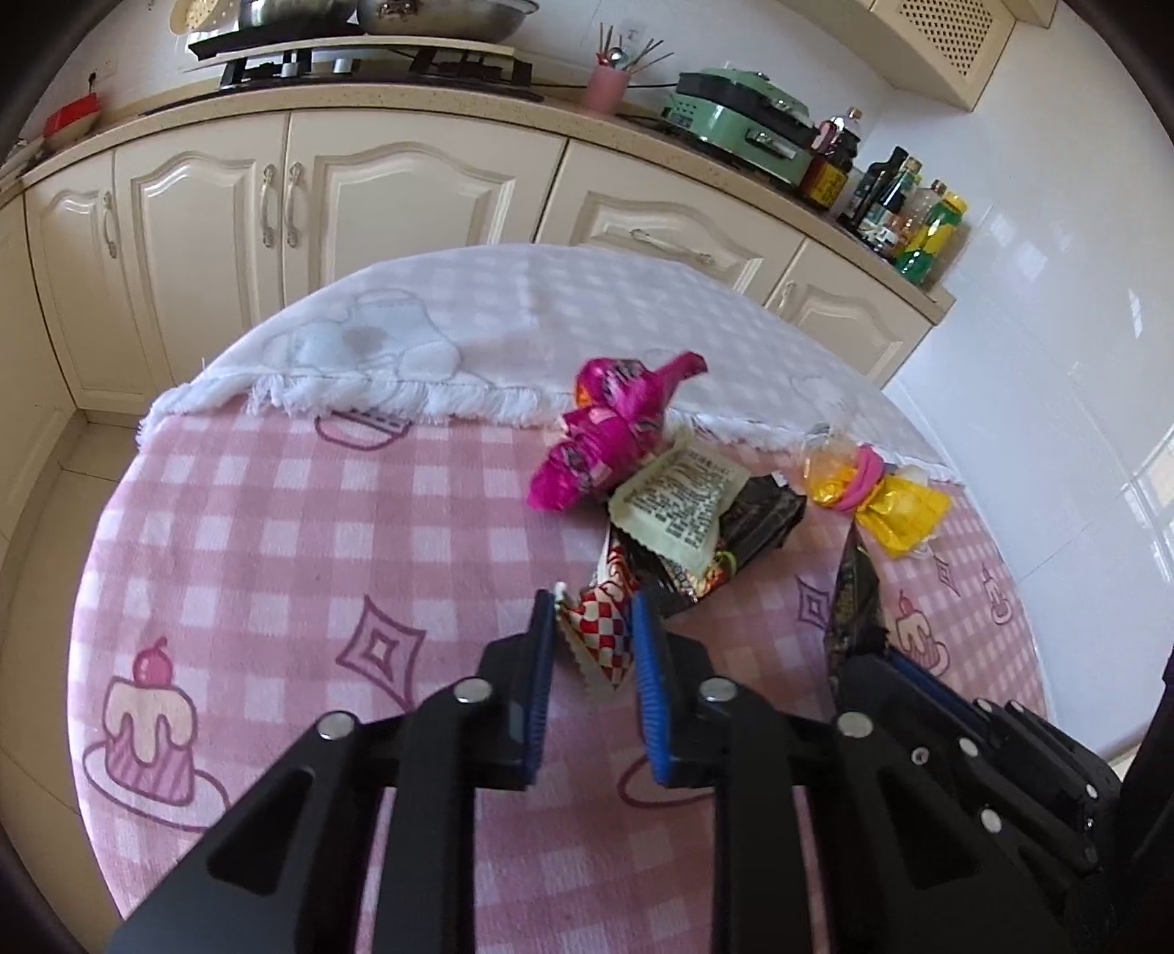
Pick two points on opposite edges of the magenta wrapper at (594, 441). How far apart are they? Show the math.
Actual size ≈ 5.9 cm
Edges: (548, 510), (646, 365)
Apparent size = √((646 - 548)² + (510 - 365)²) = 175 px
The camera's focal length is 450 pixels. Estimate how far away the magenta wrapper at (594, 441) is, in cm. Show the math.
Distance from the camera = focal length · actual size / apparent size = 450 · 5.9 / 175 = 15.2 cm
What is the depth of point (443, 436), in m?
0.16
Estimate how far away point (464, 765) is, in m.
0.06
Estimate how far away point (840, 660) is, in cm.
12.6
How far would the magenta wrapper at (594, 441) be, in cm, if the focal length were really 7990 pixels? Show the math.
Distance from the camera = focal length · actual size / apparent size = 7990 · 5.9 / 175 = 269.4 cm
